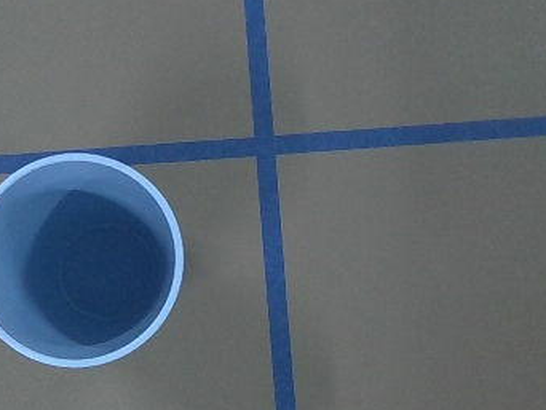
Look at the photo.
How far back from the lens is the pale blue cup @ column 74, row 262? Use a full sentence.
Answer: The camera is separated from the pale blue cup @ column 74, row 262 by 35.7 centimetres.
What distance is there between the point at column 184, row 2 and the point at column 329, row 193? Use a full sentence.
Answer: The actual distance between the point at column 184, row 2 and the point at column 329, row 193 is close to 12.2 centimetres.
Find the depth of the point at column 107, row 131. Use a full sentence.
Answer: The camera is separated from the point at column 107, row 131 by 37.2 centimetres.
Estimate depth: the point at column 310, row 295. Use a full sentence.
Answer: Along the camera's viewing axis, the point at column 310, row 295 is 37.4 centimetres out.
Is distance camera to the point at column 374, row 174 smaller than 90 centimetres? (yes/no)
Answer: Yes
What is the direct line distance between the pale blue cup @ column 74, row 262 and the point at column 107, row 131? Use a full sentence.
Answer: The distance of the pale blue cup @ column 74, row 262 from the point at column 107, row 131 is about 6.9 centimetres.
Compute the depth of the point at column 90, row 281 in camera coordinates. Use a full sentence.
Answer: From where the picture was taken, the point at column 90, row 281 is about 35.8 centimetres away.
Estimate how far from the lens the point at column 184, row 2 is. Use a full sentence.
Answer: Measured from the camera, the point at column 184, row 2 is 38.3 centimetres away.
